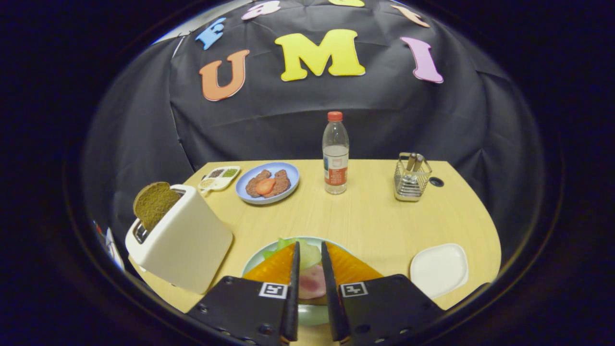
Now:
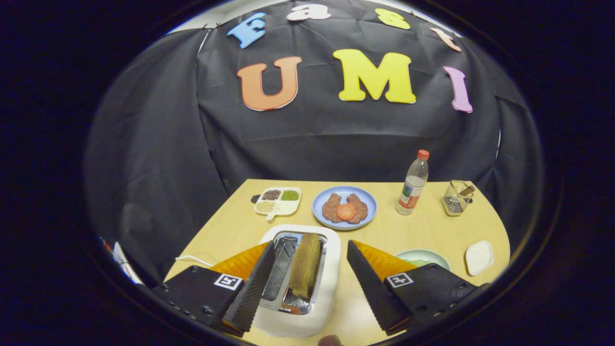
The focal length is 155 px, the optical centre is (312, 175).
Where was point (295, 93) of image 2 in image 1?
[243, 81]
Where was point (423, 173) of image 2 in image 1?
[341, 140]
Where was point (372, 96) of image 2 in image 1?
[314, 73]
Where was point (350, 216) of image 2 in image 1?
[267, 190]
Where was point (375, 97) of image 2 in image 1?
[318, 73]
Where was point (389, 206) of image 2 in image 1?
[317, 183]
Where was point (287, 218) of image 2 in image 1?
[220, 193]
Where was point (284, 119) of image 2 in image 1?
[236, 105]
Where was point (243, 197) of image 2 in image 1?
[197, 177]
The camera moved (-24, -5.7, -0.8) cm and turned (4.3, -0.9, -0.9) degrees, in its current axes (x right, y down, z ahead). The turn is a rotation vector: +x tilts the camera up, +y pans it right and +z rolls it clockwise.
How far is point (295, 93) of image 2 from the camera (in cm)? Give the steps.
Same point in image 1: (243, 81)
Lens distortion: too large to triangulate
Estimated depth ≈ 60.1 cm
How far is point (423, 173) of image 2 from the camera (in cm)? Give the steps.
Same point in image 1: (341, 140)
Lens distortion: too large to triangulate
Estimated depth ≈ 34.5 cm
